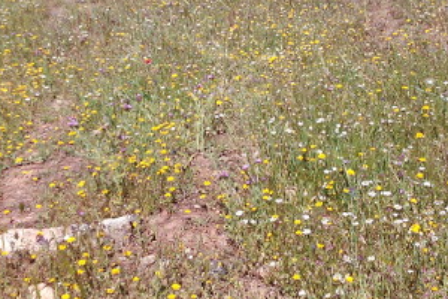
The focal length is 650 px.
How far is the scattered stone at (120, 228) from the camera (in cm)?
543.4
